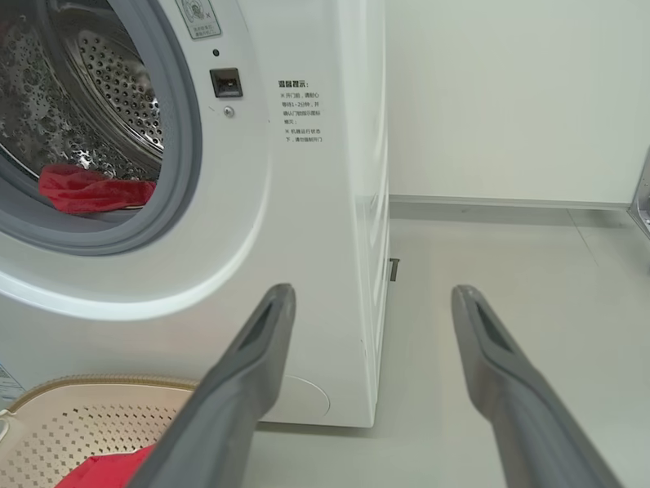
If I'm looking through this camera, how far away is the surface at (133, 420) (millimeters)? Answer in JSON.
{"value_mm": 517}

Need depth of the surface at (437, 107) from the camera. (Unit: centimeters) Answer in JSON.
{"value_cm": 83.2}

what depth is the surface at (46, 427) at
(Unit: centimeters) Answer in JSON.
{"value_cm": 49.0}

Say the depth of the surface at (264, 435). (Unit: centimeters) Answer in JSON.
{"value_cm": 55.6}

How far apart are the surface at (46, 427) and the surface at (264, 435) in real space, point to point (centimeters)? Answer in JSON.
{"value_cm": 26.6}

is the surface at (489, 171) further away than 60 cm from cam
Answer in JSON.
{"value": true}

